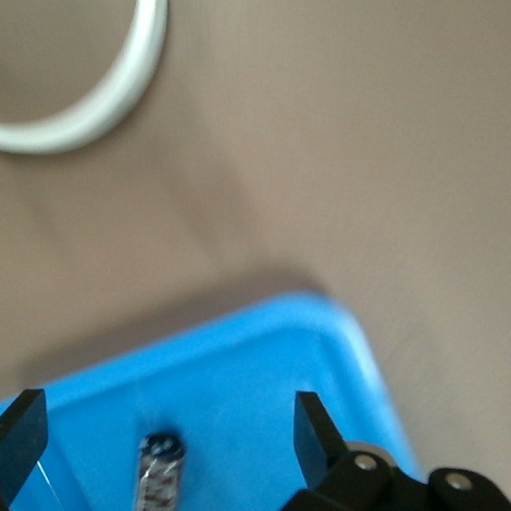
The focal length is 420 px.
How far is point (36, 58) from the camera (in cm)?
25.2
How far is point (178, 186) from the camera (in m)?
0.253
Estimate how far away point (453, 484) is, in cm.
9.5
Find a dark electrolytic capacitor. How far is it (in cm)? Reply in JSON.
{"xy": [161, 461], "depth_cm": 27.4}
